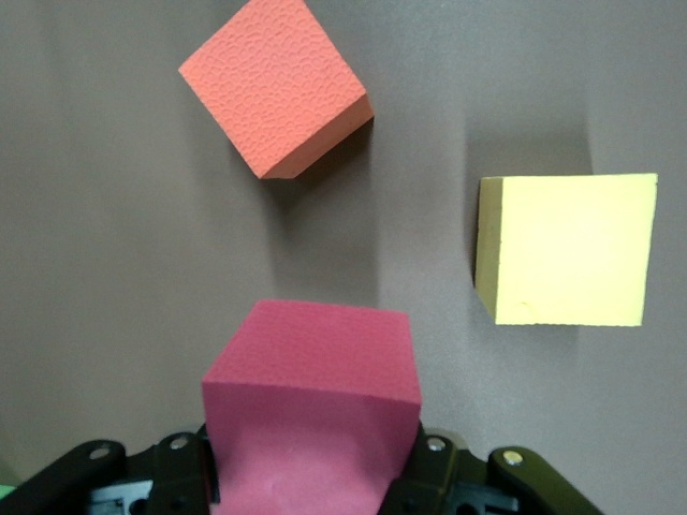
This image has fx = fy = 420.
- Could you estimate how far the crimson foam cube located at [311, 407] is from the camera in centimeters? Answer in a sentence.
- From where the picture was taken, the crimson foam cube located at [311, 407] is about 10.8 cm away.
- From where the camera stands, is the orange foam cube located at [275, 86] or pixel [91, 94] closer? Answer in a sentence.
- Of pixel [91, 94] and the orange foam cube located at [275, 86], the one nearer the lens is the orange foam cube located at [275, 86].
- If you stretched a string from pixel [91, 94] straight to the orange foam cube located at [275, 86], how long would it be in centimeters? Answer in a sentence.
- The distance from pixel [91, 94] to the orange foam cube located at [275, 86] is 14.7 cm.
